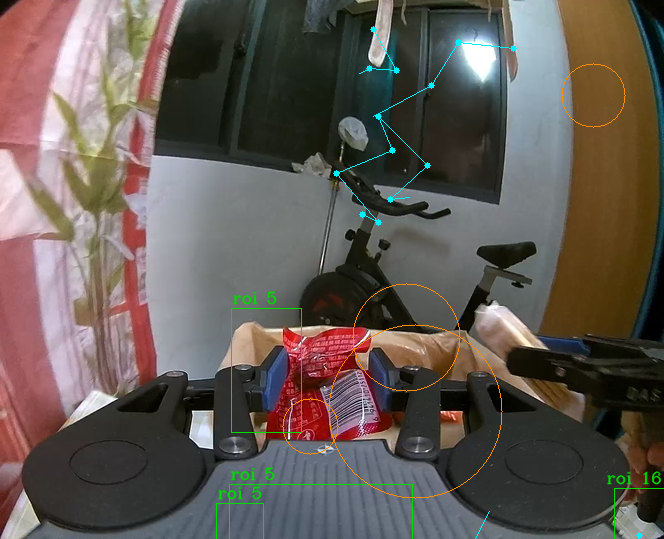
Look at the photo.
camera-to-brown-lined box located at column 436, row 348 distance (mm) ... 387
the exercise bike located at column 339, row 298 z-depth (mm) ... 1452
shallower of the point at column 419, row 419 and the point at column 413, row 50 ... point at column 419, row 419
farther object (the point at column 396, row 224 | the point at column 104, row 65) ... point at column 396, row 224
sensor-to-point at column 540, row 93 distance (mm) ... 987
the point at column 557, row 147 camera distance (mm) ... 996
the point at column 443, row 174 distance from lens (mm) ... 1466
